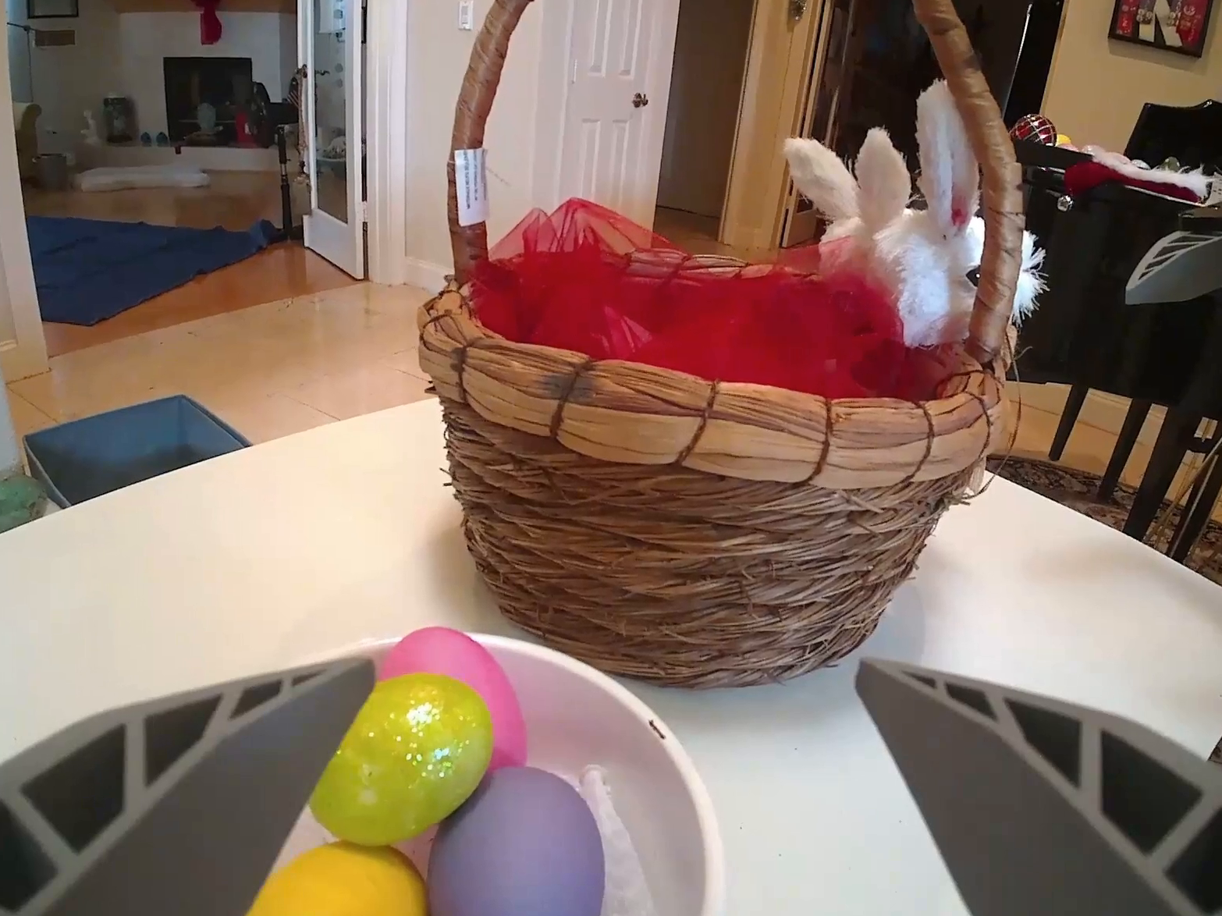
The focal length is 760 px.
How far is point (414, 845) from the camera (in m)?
0.171
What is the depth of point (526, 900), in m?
0.152
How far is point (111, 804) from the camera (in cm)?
7.0
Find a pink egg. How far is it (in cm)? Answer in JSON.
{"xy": [431, 651], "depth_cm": 20.4}
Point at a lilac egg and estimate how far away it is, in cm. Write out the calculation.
Position in the image: (514, 872)
Opposite edges: (428, 884), (604, 884)
Size in the image = 604 − 428 = 176 px
True size ≈ 3.9 cm
Distance from the camera = focal length × true size ÷ size in the image = 760 × 3.9 ÷ 176 = 16.8 cm
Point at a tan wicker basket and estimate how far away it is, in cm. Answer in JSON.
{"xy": [680, 528], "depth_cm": 24.6}
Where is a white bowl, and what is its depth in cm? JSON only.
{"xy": [584, 722], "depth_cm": 22.0}
